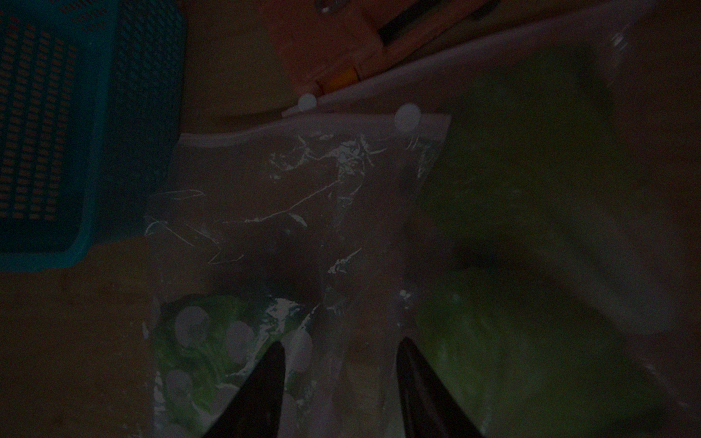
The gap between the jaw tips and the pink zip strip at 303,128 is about 165 millimeters.
